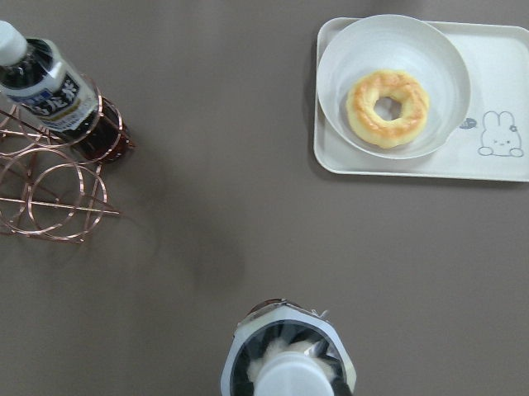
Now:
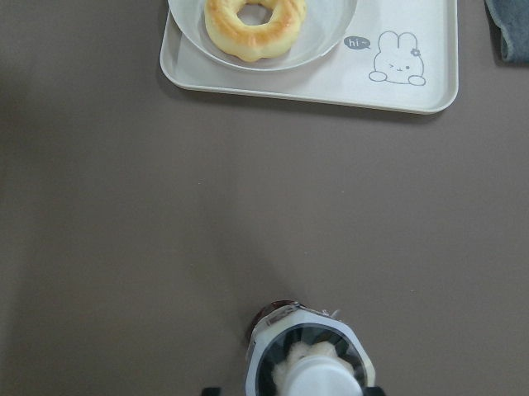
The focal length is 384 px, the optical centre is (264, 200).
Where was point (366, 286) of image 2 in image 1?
out of view
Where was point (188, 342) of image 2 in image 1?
[422, 372]
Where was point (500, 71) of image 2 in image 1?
out of view
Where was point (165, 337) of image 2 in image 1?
[404, 371]
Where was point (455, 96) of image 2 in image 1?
out of view
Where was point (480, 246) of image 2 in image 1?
out of view
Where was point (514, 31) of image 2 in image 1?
out of view
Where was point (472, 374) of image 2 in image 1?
out of view
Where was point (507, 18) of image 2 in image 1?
out of view
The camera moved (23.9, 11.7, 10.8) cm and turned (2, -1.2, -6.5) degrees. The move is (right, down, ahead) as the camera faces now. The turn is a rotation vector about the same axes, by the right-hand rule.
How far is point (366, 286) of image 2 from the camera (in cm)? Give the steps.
Same point in image 1: out of view, so can't triangulate
Depth by eye ≈ 35.3 cm
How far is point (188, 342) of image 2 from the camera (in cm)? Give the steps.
Same point in image 1: (422, 372)
Lens distortion: small
Corrected for the turn = (422, 372) rotated by (-2, 1.2, 6.5) degrees = (412, 408)
Disparity in x = 412 − 188 = 224 px
Pixels from centre = 412 − 264 = 148 px
Depth = (focal length × move right − pixels from centre × move ahead) / disparity = (384 × 23.9 − 148 × 10.8) / 224 = (9177.6 − 1598.4) / 224 = 7579.2 / 224 = 33.8 cm
